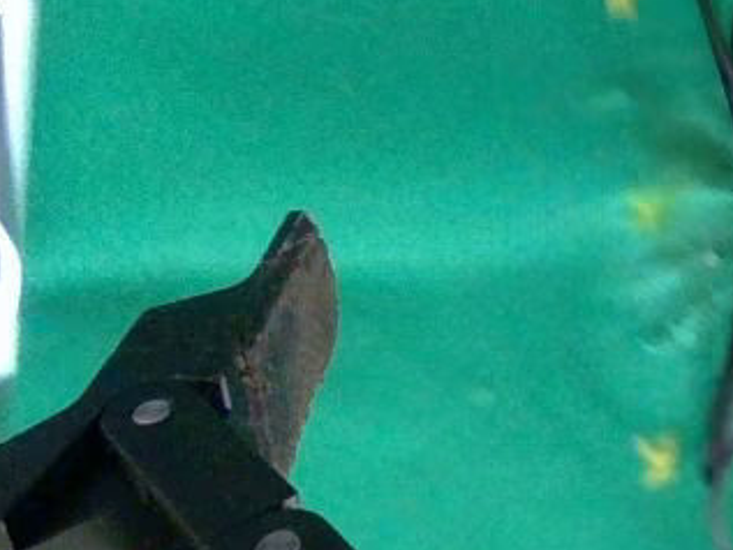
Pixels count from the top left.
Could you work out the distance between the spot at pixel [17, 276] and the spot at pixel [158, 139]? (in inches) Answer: 2.4 in.
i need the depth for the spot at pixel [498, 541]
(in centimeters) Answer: 29.2 cm.
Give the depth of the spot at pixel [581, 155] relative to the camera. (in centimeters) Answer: 28.8 cm.
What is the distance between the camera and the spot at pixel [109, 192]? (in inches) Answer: 12.0 in.
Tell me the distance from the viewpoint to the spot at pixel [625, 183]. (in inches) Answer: 11.3 in.
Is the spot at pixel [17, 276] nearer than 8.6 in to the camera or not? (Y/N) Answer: N.
